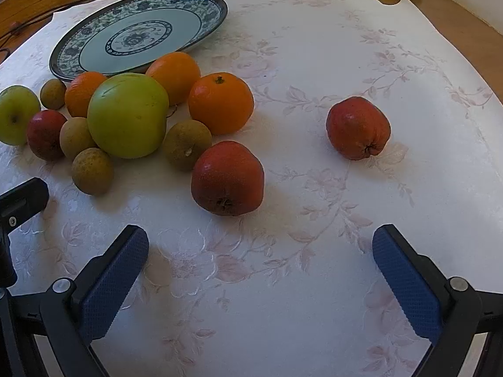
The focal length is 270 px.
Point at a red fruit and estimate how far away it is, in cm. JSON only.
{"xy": [359, 130], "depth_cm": 12.6}
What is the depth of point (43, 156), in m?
0.12
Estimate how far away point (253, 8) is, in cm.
27.3
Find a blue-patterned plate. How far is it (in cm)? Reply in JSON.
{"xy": [137, 29], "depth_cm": 23.5}
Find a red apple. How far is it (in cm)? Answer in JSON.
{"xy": [45, 126], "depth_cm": 12.2}
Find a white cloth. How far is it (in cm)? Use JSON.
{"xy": [264, 317], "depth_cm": 9.2}
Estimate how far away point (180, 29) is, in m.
0.23
